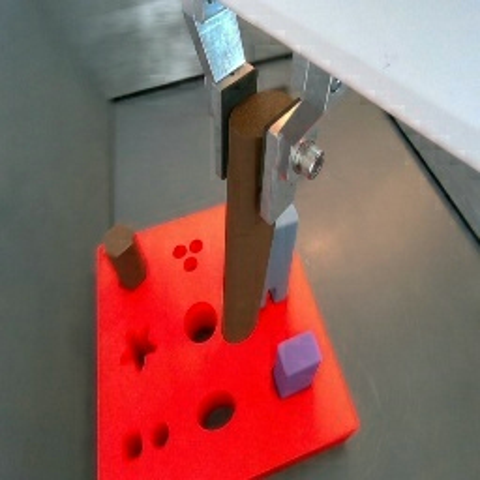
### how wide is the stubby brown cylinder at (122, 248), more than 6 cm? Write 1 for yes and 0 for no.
0

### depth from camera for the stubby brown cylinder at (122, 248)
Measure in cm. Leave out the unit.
29.5

